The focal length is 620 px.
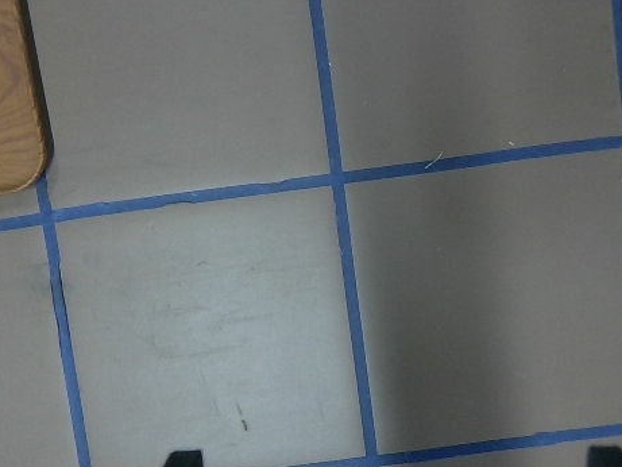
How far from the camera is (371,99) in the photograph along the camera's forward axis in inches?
19.96

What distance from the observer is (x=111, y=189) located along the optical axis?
0.524m

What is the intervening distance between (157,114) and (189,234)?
0.333 feet

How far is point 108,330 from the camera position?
53.2cm

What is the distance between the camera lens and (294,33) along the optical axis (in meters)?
0.507

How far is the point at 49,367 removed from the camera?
537 millimetres

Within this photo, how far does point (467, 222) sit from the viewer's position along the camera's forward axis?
20.00 inches

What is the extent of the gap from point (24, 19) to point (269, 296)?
300 millimetres

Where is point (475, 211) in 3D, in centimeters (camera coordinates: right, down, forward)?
(13.5, -1.8, 50.7)

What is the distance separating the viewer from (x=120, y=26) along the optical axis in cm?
51.6

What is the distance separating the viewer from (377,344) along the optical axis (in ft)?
1.703

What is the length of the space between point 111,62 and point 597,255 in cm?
42.9

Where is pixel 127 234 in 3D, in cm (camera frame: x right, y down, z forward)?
(-15.2, 0.1, 52.6)

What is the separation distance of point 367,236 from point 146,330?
0.658ft

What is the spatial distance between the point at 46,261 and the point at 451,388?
354 mm

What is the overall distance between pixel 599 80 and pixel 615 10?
0.057 m

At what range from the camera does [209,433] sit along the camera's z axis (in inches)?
20.96

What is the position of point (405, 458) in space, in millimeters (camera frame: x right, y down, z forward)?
(80, 190, 524)
